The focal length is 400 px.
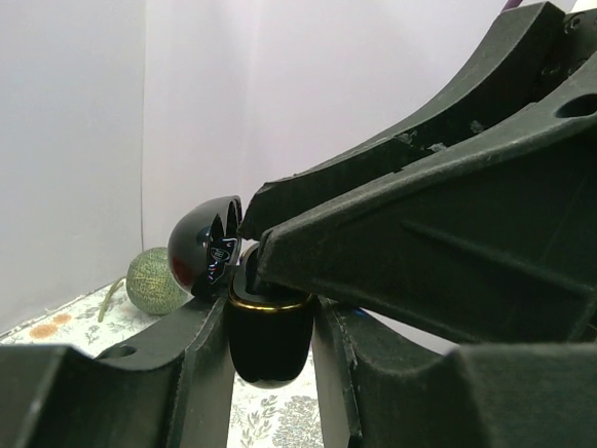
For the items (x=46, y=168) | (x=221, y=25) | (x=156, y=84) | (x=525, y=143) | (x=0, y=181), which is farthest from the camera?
(x=156, y=84)

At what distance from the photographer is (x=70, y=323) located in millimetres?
671

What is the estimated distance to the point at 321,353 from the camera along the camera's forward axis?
74 mm

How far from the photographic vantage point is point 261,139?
2.384 feet

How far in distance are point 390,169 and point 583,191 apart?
51mm

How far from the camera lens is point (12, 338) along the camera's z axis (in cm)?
62.8

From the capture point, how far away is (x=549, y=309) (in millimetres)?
104

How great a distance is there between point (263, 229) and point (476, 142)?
0.063m

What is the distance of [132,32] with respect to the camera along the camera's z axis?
2.421 feet

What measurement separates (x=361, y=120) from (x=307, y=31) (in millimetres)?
165

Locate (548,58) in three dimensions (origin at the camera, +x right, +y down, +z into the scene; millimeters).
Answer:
(83, -55, 137)

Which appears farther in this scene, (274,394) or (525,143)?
(274,394)

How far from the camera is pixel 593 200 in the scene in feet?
0.325

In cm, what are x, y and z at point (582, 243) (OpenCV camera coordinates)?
(6.9, 0.5, 10.1)

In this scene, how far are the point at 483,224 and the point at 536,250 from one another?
0.63 inches

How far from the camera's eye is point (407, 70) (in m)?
0.603

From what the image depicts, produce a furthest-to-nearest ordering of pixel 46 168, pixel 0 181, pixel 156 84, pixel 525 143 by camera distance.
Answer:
pixel 156 84
pixel 46 168
pixel 0 181
pixel 525 143

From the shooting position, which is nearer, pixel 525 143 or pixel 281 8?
pixel 525 143

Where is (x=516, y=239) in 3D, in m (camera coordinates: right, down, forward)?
(0.053, 0.004, 0.101)

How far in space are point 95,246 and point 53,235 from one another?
0.099 metres

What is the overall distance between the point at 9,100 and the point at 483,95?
2.201 ft

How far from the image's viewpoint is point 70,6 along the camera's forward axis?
2.021 feet
